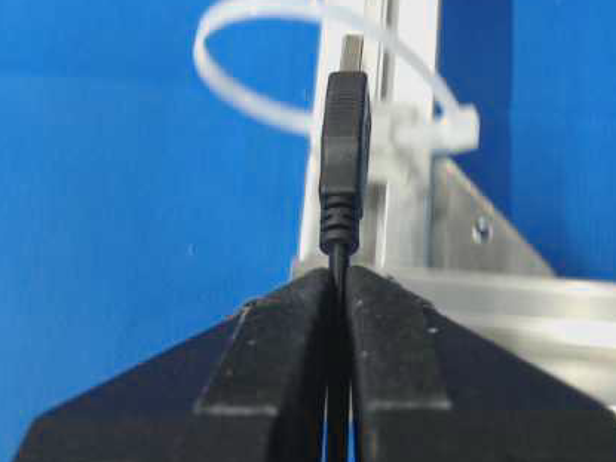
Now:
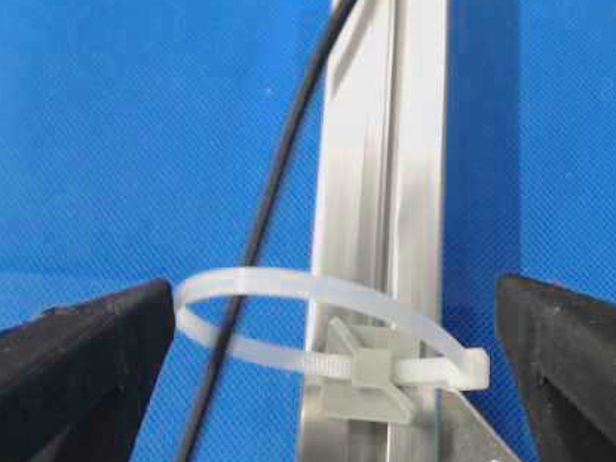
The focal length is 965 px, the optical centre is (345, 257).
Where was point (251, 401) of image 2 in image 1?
[259, 191]
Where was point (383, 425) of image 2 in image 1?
[383, 185]
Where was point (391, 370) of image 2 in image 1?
[390, 133]
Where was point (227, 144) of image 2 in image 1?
out of view
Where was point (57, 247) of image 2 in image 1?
[80, 54]
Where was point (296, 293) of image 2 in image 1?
[309, 11]
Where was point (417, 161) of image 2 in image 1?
out of view
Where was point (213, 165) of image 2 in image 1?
out of view
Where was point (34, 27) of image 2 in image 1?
out of view
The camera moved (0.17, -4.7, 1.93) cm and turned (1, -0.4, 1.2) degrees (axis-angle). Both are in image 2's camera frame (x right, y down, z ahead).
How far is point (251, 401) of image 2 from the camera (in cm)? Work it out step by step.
In image 1: (259, 191)
Lens distortion: small
Without the rotation = (259, 191) rotated by (-1, 0.4, -1.2) degrees = (265, 210)
Parallax in y = 210 - 401 = -191 px
Pixels from centre = 210 - 257 = -47 px
Depth = (focal length * move down - pixels from centre * move ahead) / parallax = (965 * (-4.7) - (-47) * 1.93) / (-191) = (-4535.5 - (-90.71)) / (-191) = -4444.79 / (-191) = 23.3 cm
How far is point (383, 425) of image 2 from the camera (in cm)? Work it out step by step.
In image 1: (383, 185)
Lens distortion: small
Without the rotation = (383, 185) rotated by (-1, 0.4, -1.2) degrees = (388, 201)
Parallax in y = 201 - 425 = -224 px
Pixels from centre = 201 - 257 = -56 px
Depth = (focal length * move down - pixels from centre * move ahead) / parallax = (965 * (-4.7) - (-56) * 1.93) / (-224) = (-4535.5 - (-108.08)) / (-224) = -4427.42 / (-224) = 19.8 cm
